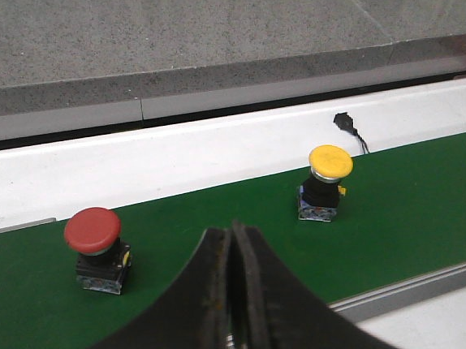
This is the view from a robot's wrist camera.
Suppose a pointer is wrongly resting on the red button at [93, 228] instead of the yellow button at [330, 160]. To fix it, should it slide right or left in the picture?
right
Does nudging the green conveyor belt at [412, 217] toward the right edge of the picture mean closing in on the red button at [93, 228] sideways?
no
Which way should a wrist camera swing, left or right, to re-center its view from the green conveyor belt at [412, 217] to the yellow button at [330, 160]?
left
